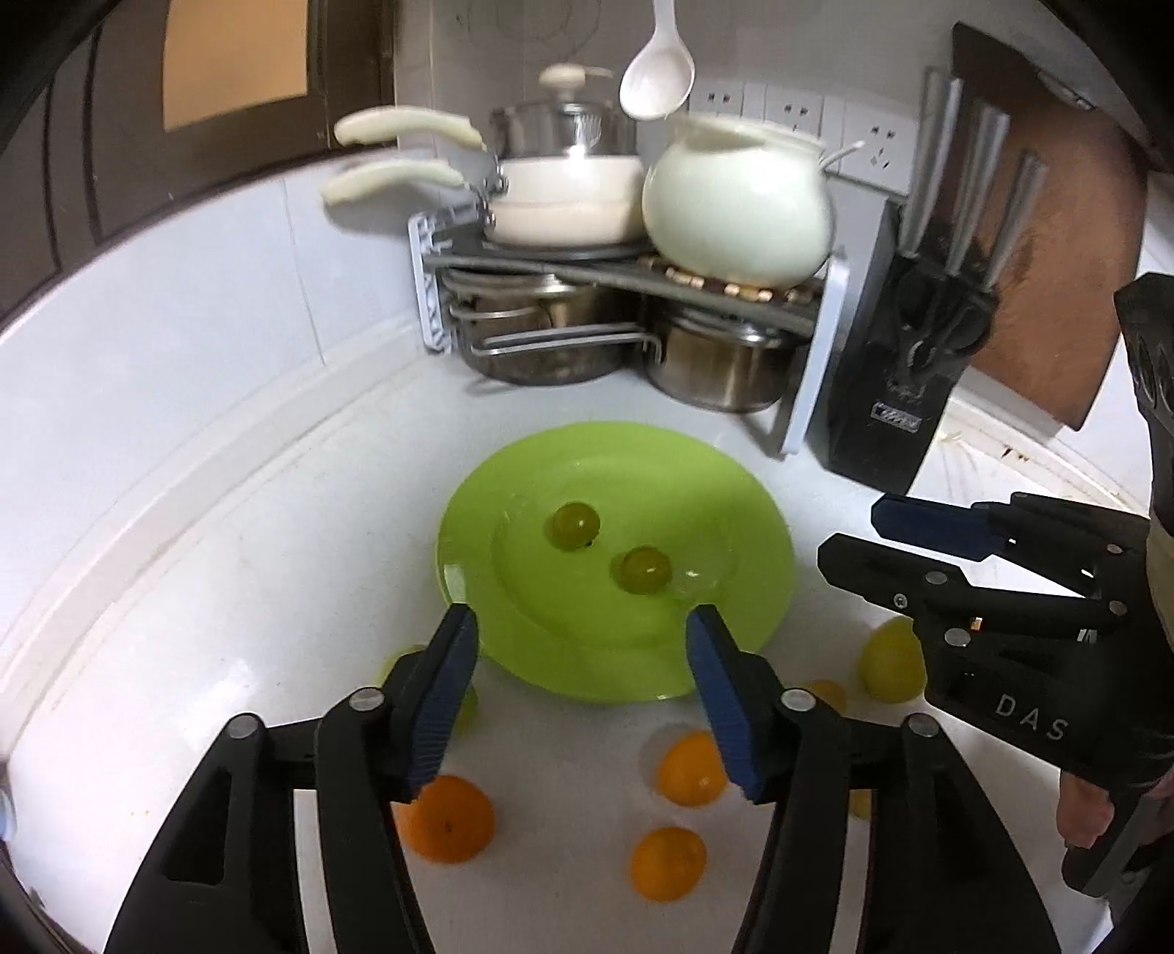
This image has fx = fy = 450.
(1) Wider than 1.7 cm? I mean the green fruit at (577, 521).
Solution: Yep
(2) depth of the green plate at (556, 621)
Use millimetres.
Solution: Depth: 240 mm.
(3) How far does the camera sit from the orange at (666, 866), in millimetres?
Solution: Estimated at 129 mm.
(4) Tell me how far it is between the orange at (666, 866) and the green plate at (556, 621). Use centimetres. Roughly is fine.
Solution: Roughly 14 cm.
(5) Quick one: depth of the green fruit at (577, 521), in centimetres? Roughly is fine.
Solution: Roughly 27 cm.
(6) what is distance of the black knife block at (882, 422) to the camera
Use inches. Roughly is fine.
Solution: It's about 12 in away.
